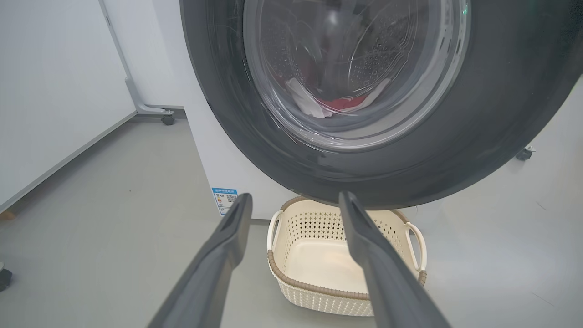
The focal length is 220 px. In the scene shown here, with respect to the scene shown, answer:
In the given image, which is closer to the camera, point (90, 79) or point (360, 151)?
point (360, 151)

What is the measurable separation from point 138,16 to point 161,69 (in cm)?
16.9

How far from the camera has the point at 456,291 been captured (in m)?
0.433

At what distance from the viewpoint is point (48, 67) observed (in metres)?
0.587

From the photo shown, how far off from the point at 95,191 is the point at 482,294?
96.5 cm

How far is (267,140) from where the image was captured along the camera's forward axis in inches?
14.70

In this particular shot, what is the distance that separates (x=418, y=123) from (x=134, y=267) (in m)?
0.597

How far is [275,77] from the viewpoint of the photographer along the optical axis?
37.3cm

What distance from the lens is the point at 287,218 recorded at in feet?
1.532

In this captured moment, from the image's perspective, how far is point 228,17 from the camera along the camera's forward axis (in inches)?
11.36

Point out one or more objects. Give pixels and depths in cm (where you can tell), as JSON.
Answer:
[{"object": "basket", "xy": [314, 289]}, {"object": "door", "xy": [501, 114]}, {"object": "washing machine", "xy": [214, 155], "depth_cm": 44.7}]

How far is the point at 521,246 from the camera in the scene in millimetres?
515

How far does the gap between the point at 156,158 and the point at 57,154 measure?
28.6cm

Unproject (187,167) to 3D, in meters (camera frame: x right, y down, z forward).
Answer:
(-0.326, 0.032, 0.695)

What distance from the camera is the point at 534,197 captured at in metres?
0.641

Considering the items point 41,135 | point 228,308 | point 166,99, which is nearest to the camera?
point 228,308

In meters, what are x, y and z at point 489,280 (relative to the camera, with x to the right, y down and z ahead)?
(0.414, 0.257, 0.451)

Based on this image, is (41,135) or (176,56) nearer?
(176,56)
